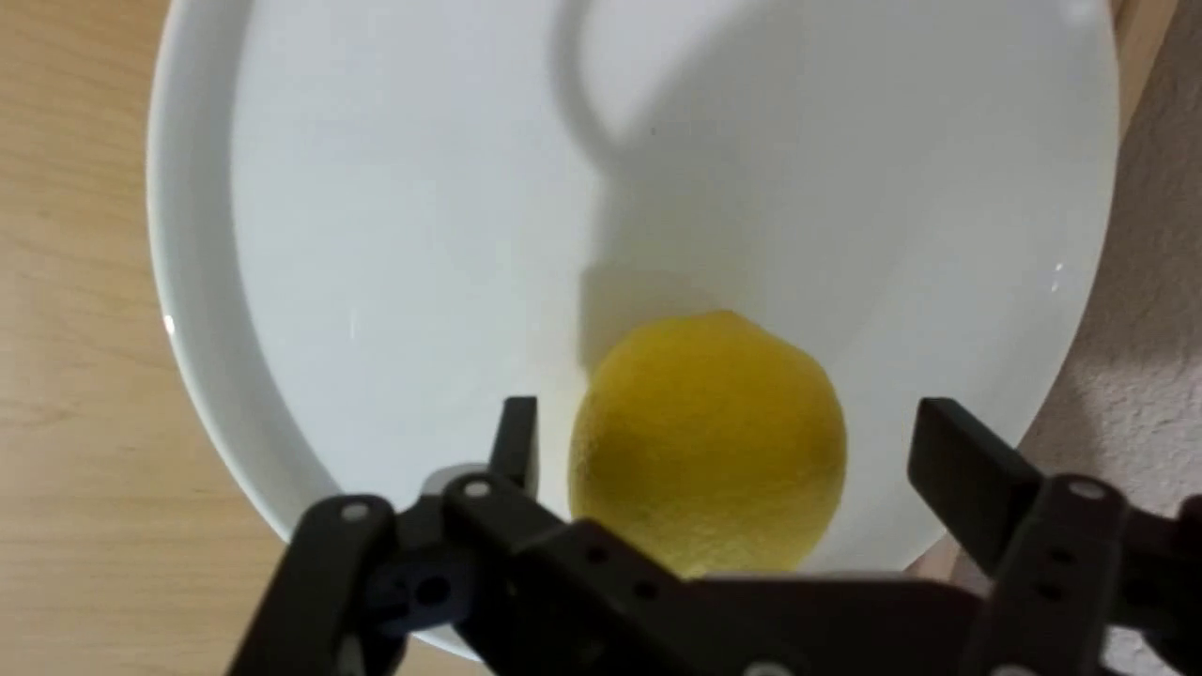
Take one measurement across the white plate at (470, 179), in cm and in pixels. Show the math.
True size ≈ 25.6 cm
Opposite edges: (159, 284), (1089, 284)
Size in pixels = 1089 − 159 = 930 px
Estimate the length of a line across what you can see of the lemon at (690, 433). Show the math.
True size ≈ 6.4 cm
Opposite edges: (592, 379), (832, 513)
Size in pixels = √((832 − 592)² + (513 − 379)²) = 275 px
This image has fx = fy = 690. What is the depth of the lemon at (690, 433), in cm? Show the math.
Distance = focal length × true size / size in pixels = 690 × 6.4 / 275 = 16.1 cm
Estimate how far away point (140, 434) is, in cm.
16.6
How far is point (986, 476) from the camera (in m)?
0.130
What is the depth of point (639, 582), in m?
0.086
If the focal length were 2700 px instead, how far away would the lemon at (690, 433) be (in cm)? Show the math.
Distance = focal length × true size / size in pixels = 2700 × 6.4 / 275 = 62.8 cm
